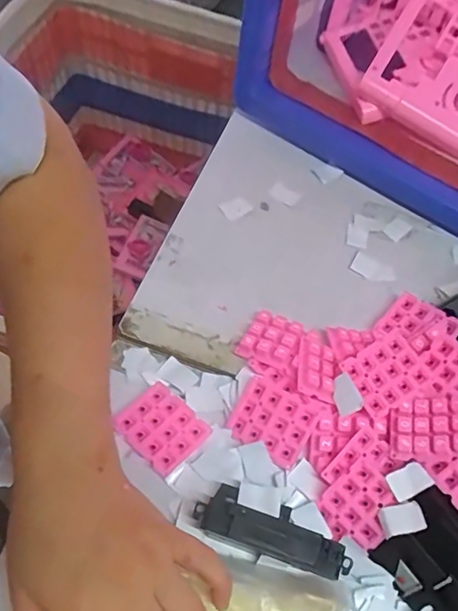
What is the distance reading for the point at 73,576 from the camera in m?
0.231

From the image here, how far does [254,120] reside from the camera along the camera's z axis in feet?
1.820

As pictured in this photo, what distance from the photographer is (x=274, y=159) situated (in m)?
0.536

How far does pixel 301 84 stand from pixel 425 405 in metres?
0.376

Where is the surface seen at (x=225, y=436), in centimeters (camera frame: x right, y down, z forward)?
(-0.3, 10.2, 36.3)

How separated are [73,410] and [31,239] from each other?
11.2 centimetres

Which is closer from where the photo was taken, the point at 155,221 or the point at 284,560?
the point at 284,560

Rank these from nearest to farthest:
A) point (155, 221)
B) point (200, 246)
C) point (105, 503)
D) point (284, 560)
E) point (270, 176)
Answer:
1. point (105, 503)
2. point (284, 560)
3. point (200, 246)
4. point (270, 176)
5. point (155, 221)

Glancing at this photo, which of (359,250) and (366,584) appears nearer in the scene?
(366,584)

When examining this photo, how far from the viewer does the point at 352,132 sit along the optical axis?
1.717ft

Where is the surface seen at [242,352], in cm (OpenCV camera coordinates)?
(1.1, 4.0, 39.1)

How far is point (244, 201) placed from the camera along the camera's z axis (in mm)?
493

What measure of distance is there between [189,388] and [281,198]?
0.223 metres

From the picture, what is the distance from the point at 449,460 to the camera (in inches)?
12.81

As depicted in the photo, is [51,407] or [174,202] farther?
[174,202]

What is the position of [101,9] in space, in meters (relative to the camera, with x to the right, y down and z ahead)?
(-0.266, -0.602, 1.143)

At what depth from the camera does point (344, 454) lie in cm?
34.6

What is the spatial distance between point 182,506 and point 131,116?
1.217 m

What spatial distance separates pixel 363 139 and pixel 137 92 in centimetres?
92.5

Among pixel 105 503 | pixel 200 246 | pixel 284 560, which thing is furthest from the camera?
pixel 200 246

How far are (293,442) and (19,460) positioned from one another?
18.9 cm

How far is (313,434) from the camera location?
358 millimetres

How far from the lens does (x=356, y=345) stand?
0.397 meters
